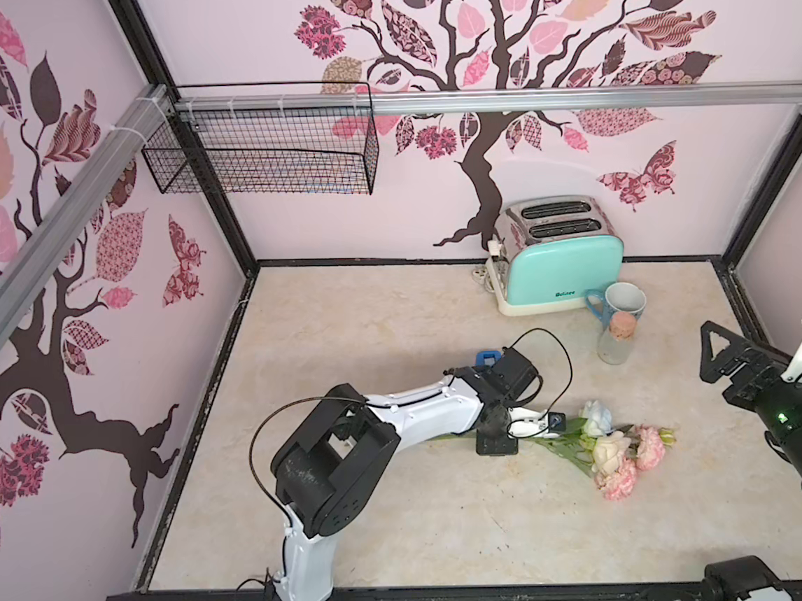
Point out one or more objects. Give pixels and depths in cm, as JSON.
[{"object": "mint green toaster", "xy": [546, 252], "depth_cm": 100.6}, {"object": "blue floral mug", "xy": [621, 295], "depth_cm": 104.8}, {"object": "glass jar pink lid", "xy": [613, 348], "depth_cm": 103.6}, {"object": "black wire basket", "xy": [303, 150], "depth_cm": 80.6}]
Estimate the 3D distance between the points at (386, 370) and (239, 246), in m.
0.47
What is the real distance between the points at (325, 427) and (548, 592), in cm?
49.2
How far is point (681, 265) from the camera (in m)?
1.24
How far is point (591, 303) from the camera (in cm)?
110.2
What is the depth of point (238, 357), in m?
1.06
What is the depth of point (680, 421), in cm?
96.5
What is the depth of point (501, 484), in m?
0.89
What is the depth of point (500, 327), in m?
1.11
